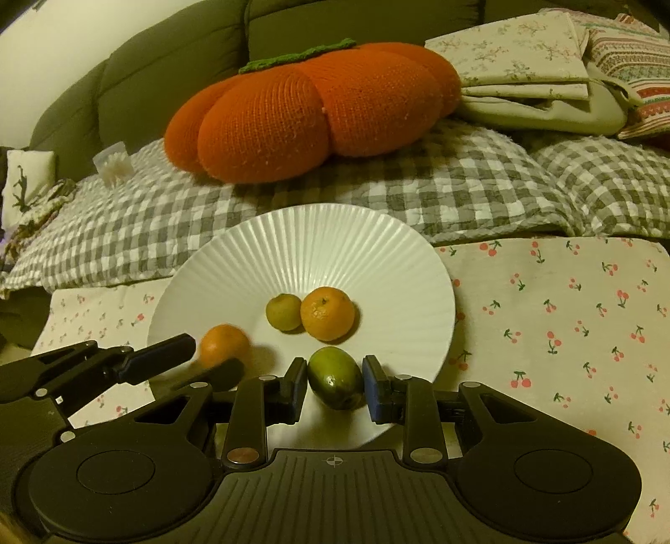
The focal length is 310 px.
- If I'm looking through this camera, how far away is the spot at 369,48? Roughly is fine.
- 25cm
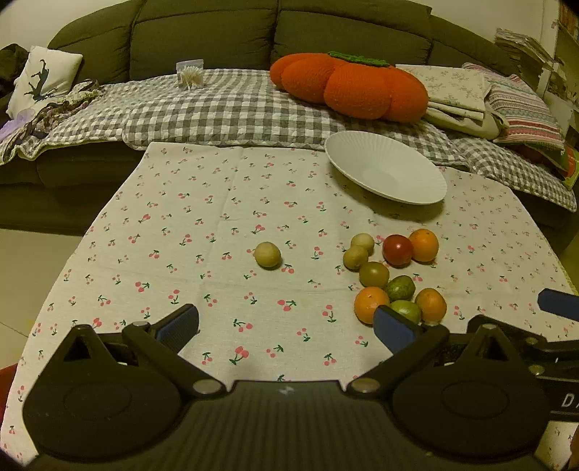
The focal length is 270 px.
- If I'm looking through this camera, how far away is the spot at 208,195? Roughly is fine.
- 36cm
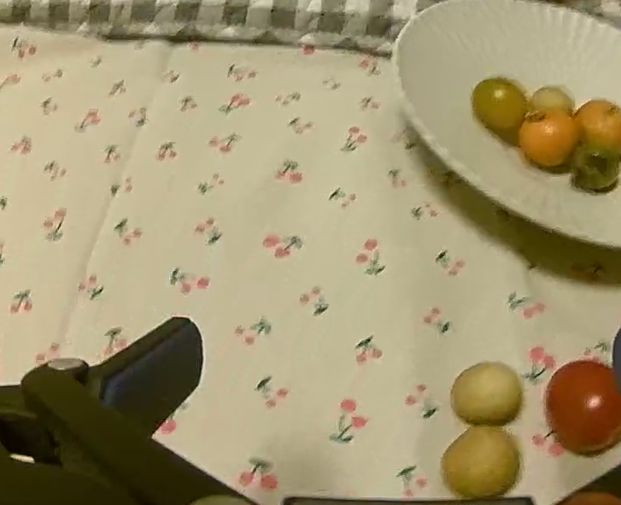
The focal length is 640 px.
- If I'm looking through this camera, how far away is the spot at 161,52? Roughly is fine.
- 38cm
